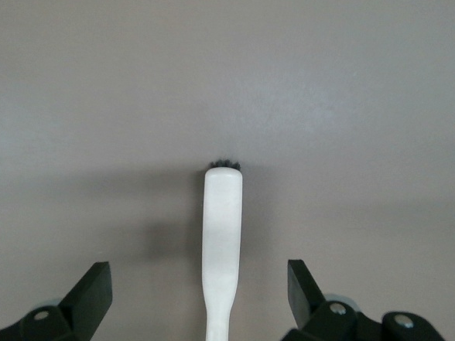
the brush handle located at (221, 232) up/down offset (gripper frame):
Down: 3.1 centimeters
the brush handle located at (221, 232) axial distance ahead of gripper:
13.2 centimeters
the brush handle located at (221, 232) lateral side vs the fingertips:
Right
